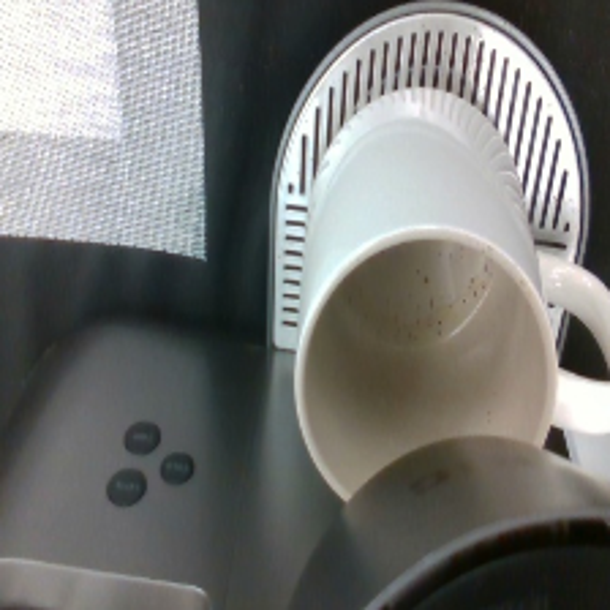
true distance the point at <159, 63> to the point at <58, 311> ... 121 mm
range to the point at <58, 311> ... 385 mm
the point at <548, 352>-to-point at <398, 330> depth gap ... 94 mm
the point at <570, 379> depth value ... 255 mm
